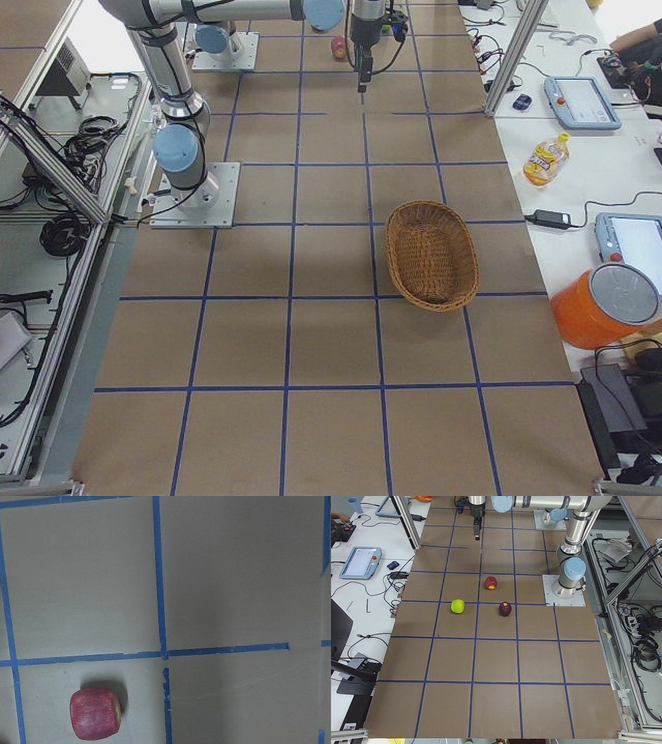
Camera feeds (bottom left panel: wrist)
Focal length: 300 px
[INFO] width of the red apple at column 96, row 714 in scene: 0.07 m.
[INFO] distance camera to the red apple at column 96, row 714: 0.42 m.
